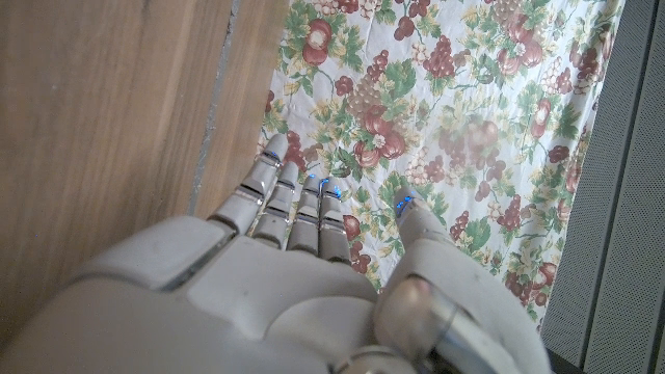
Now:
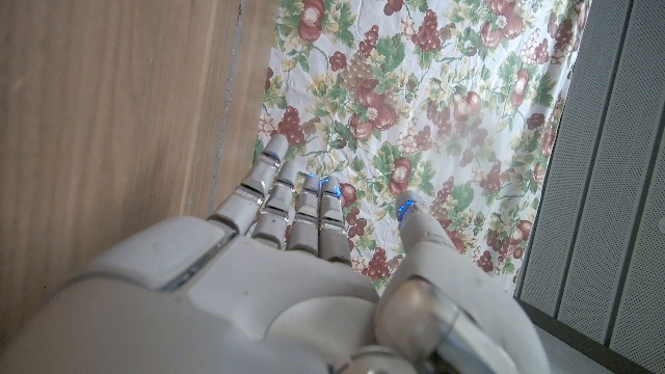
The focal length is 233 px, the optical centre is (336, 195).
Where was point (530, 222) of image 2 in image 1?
[554, 265]
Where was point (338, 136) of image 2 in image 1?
[341, 164]
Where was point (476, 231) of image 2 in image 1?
[493, 272]
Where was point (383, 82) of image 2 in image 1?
[392, 109]
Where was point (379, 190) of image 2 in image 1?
[385, 224]
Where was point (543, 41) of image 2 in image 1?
[565, 70]
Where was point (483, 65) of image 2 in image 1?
[500, 94]
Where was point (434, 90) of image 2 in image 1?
[447, 119]
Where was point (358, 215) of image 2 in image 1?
[362, 251]
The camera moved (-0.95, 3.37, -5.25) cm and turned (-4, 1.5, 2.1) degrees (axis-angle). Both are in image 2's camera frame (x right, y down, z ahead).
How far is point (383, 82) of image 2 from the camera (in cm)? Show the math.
In image 1: (392, 109)
Lens distortion: small, but non-square pixels can throw off triangulation
Depth ~ 59.5 cm
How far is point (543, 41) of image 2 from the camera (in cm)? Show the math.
In image 1: (565, 70)
Lens distortion: small, but non-square pixels can throw off triangulation
Depth ~ 65.5 cm
